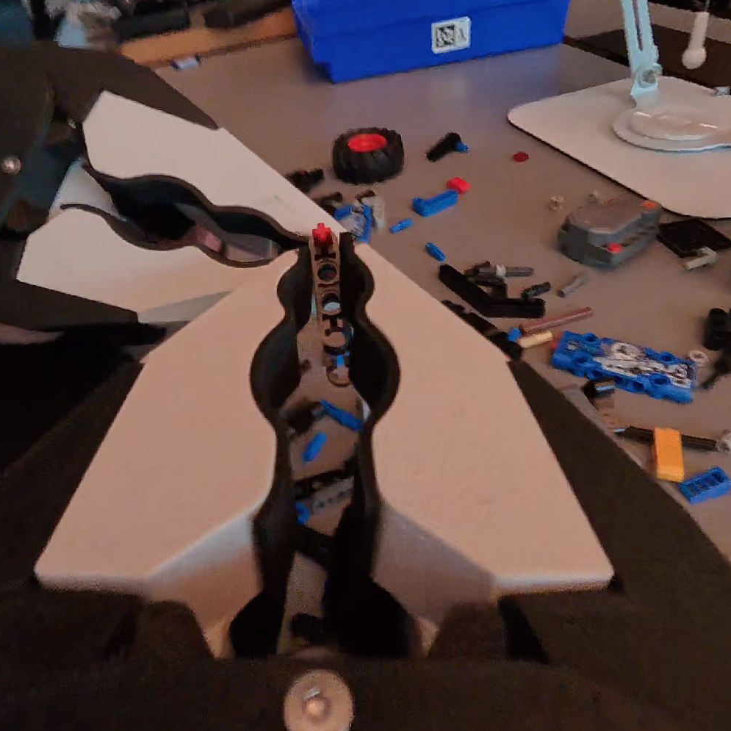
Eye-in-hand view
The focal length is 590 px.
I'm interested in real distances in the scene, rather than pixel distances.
The spot at (726, 159) and the spot at (207, 405) are 450 millimeters apart.
The spot at (590, 449) is at a depth of 83 millimeters.
Between the spot at (726, 159) and the spot at (593, 540), the one more in the foreground is the spot at (593, 540).
Between the spot at (483, 68) and the spot at (316, 168), the one more in the foreground is the spot at (316, 168).
The z-distance from the camera to the spot at (207, 405) is 85 millimeters.
The picture puts the spot at (445, 112) at a depth of 536 millimeters.
